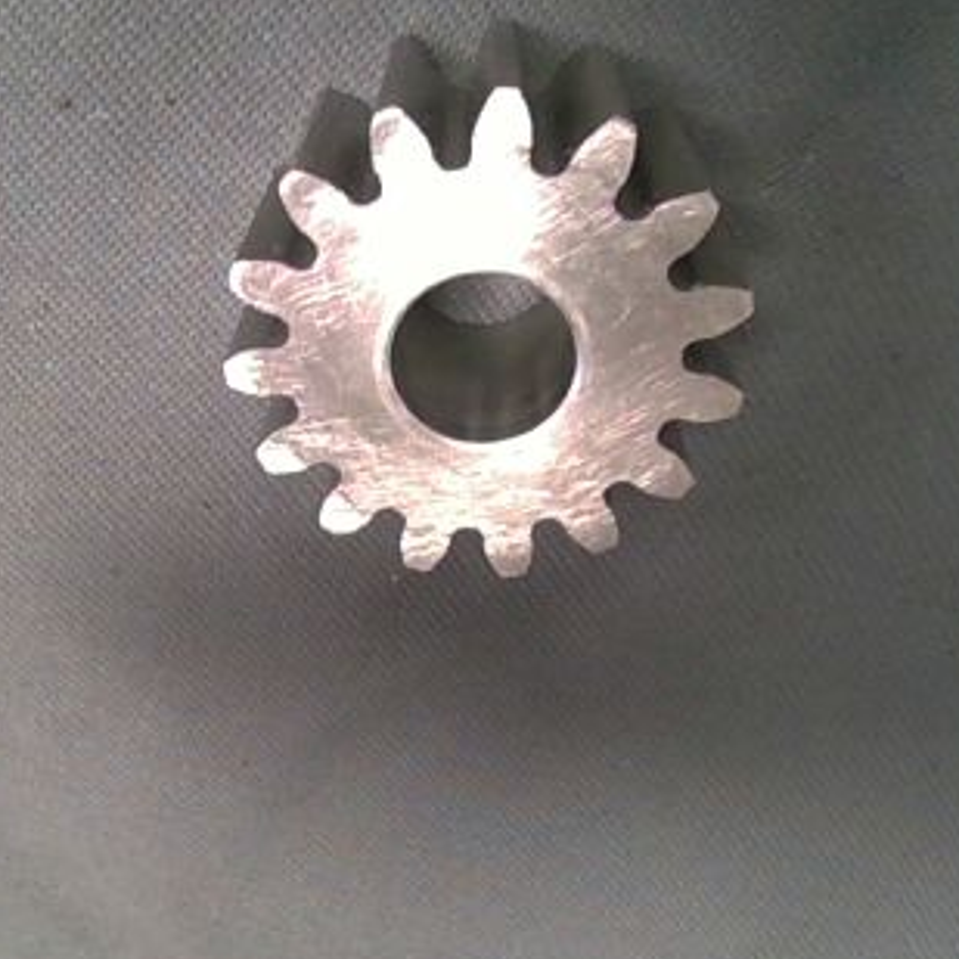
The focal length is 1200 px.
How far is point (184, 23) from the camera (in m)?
0.106
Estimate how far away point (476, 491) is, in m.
0.103
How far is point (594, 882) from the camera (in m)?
0.165
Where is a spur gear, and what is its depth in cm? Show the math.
Position in the image: (498, 432)
Opposite edges: (321, 515), (656, 144)
Span in the image = √((656 − 321)² + (515 − 144)²) = 500 px
Actual span ≈ 4.1 cm
Distance = focal length × actual span / span in the image = 1200 × 4.1 / 500 = 9.8 cm
